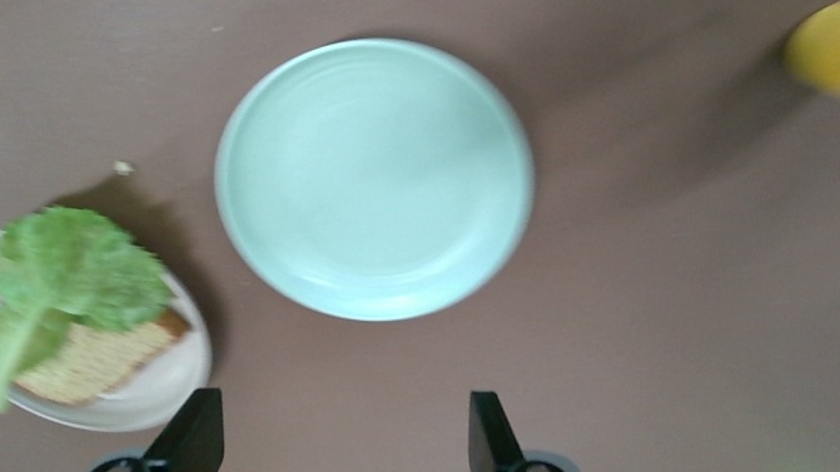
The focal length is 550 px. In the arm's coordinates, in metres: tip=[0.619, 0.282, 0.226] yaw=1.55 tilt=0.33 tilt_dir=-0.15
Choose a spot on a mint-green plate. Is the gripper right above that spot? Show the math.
Mint-green plate: at (375, 178)
Going straight down, the gripper lands at: (381, 157)
Offset right in the image ~ -0.004 m
Offset up in the image ~ -0.016 m
Image right, in the arm's axes = (cos(yaw), sin(yaw)) = (cos(1.55), sin(1.55)) = (0.021, 1.000)
Image up, in the arm's axes = (-sin(yaw), cos(yaw)) = (-1.000, 0.021)
Move = offset right * image right + offset up * image up = -0.004 * (0.021, 1.000) + (-0.016) * (-1.000, 0.021) = (0.016, -0.004) m
Goal = tip + move = (0.619, 0.282) + (0.016, -0.004) = (0.635, 0.278) m
Length of the move = sqrt(0.016**2 + (-0.004)**2) = 0.016 m
Lined up (within 0.02 m)? 0.016 < 0.02, so yes
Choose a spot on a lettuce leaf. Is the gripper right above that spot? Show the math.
Lettuce leaf: at (62, 267)
Going straight down, the gripper lands at: (381, 157)
Offset right in the image ~ -0.211 m
Offset up in the image ~ -0.062 m
Image right, in the arm's axes = (cos(yaw), sin(yaw)) = (cos(1.55), sin(1.55)) = (0.021, 1.000)
Image up, in the arm's axes = (-sin(yaw), cos(yaw)) = (-1.000, 0.021)
Move = offset right * image right + offset up * image up = -0.211 * (0.021, 1.000) + (-0.062) * (-1.000, 0.021) = (0.058, -0.212) m
Goal = tip + move = (0.619, 0.282) + (0.058, -0.212) = (0.677, 0.070) m
Length of the move = sqrt(0.058**2 + (-0.212)**2) = 0.220 m
Lined up (within 0.02 m)? 0.220 >= 0.02, so no
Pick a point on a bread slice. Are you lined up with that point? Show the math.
Bread slice: at (96, 361)
Going straight down, the gripper lands at: (381, 157)
Offset right in the image ~ -0.228 m
Offset up in the image ~ -0.167 m
Image right, in the arm's axes = (cos(yaw), sin(yaw)) = (cos(1.55), sin(1.55)) = (0.021, 1.000)
Image up, in the arm's axes = (-sin(yaw), cos(yaw)) = (-1.000, 0.021)
Move = offset right * image right + offset up * image up = -0.228 * (0.021, 1.000) + (-0.167) * (-1.000, 0.021) = (0.162, -0.232) m
Goal = tip + move = (0.619, 0.282) + (0.162, -0.232) = (0.781, 0.050) m
Length of the move = sqrt(0.162**2 + (-0.232)**2) = 0.283 m
Lined up (within 0.02 m)? 0.283 >= 0.02, so no
